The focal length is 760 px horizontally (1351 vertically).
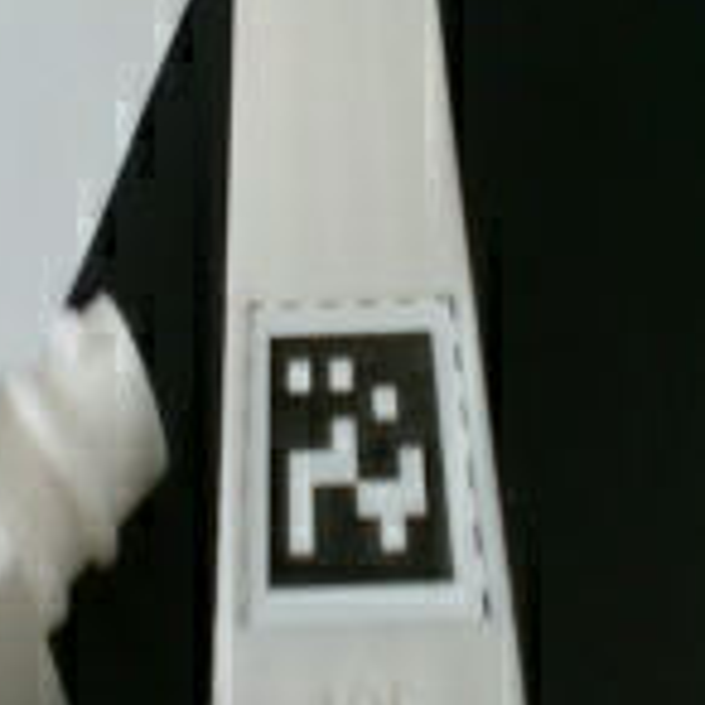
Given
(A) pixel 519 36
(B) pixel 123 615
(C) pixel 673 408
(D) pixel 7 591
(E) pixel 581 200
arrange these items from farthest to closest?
1. (A) pixel 519 36
2. (E) pixel 581 200
3. (C) pixel 673 408
4. (B) pixel 123 615
5. (D) pixel 7 591

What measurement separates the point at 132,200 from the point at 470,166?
0.078 meters

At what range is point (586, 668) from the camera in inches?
5.36

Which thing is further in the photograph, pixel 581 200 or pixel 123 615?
pixel 581 200

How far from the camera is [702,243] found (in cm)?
17.5

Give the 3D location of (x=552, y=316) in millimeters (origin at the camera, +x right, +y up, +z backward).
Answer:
(43, 4, -165)

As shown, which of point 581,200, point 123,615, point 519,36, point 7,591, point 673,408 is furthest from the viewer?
point 519,36

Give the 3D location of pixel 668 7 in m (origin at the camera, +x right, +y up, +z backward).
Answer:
(0.082, 0.050, -0.205)

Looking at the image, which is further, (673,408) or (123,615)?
(673,408)

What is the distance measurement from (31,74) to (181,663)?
0.327 feet

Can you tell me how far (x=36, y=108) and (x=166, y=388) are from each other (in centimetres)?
6.0

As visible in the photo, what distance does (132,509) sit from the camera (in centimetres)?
14.2

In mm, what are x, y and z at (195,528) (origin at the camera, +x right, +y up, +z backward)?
(-30, -19, -142)

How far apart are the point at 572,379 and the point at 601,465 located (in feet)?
0.041

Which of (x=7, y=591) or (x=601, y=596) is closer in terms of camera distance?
(x=7, y=591)

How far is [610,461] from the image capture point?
152 millimetres

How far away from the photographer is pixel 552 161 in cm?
18.2

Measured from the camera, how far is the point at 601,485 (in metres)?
0.150

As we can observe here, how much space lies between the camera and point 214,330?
6.26 inches

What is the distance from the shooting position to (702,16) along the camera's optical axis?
0.670 ft

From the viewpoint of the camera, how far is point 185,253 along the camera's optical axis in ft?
0.546

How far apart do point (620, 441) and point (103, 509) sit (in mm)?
99

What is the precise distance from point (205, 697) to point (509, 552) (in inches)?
2.28
